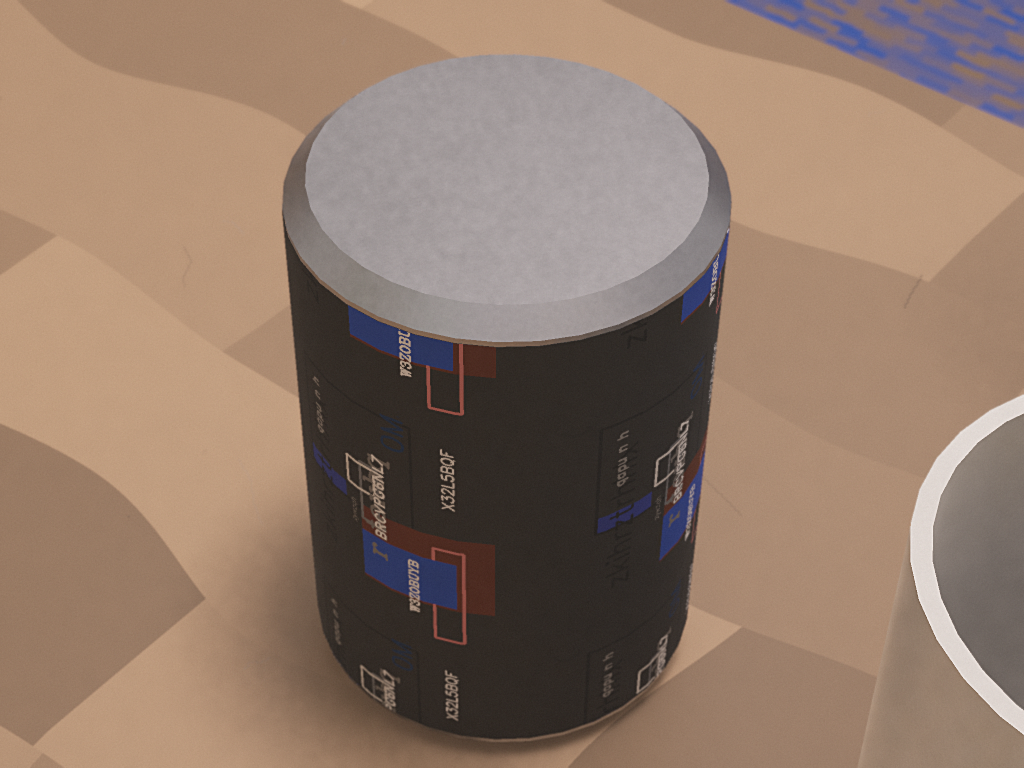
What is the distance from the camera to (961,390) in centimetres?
45.1

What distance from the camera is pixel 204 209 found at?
49.4 centimetres

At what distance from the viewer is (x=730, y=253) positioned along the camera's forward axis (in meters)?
0.484

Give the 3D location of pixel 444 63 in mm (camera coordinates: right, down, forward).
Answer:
(-12, -56, 350)

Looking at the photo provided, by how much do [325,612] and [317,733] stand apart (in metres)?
0.023

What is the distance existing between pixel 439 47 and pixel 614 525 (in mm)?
237

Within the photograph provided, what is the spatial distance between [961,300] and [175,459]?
18.6 centimetres

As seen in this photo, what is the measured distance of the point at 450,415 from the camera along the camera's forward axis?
12.49 inches

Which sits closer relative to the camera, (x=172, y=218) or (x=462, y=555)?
(x=462, y=555)

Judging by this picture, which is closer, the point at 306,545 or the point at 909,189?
the point at 306,545

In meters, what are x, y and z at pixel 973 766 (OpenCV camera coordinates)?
(0.060, 0.050, 0.263)

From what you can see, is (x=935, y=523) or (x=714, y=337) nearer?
(x=935, y=523)

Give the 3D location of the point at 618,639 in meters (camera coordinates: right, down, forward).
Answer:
(0.019, 0.046, 0.365)

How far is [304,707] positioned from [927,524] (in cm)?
15.3

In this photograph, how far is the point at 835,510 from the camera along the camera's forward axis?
0.424 metres

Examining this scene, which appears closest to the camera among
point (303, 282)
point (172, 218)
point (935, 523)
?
point (935, 523)

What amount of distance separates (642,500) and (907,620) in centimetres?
7.6

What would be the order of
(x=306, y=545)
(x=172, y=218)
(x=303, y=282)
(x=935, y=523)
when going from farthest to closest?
(x=172, y=218) → (x=306, y=545) → (x=303, y=282) → (x=935, y=523)

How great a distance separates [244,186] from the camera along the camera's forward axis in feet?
1.644

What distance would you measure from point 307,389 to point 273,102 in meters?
0.201

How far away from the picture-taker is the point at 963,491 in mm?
293

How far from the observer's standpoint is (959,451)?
0.286m

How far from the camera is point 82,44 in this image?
545 millimetres
